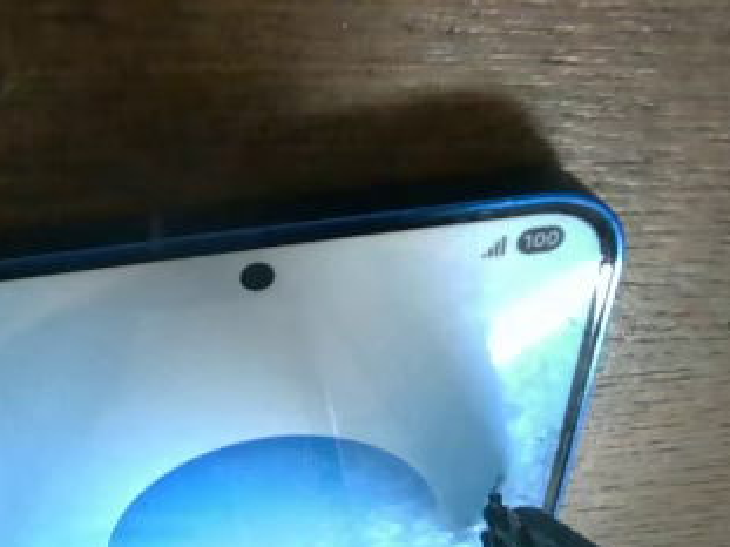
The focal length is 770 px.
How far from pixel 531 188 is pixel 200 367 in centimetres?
4.0

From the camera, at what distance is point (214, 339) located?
0.259 ft

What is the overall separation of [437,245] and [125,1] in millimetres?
38

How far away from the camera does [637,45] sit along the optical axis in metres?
0.084

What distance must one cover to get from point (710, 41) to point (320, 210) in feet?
0.144

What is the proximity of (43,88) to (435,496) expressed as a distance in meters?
0.069

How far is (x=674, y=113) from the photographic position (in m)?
0.090

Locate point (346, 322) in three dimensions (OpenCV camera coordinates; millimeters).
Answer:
(-2, 5, 82)

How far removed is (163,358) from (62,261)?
0.015m

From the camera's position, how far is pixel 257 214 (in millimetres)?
79

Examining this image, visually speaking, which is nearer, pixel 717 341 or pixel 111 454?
pixel 111 454

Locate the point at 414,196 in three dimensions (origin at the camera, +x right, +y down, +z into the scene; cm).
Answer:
(0.5, -0.8, 8.3)

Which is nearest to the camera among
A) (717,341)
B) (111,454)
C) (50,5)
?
(50,5)

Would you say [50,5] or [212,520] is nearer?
[50,5]

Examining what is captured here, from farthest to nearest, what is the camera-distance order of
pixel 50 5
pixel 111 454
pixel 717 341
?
pixel 717 341 > pixel 111 454 > pixel 50 5

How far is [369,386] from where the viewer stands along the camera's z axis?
8.8cm

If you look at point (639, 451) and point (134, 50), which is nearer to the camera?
point (134, 50)

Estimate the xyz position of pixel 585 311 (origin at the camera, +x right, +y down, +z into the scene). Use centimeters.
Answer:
(2.3, 0.4, 8.9)

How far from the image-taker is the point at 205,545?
97 mm

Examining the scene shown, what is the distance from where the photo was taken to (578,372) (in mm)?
95

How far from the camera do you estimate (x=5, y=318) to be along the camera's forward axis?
0.071 meters

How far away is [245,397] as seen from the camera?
8.5 centimetres

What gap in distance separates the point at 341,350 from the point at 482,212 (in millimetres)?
21
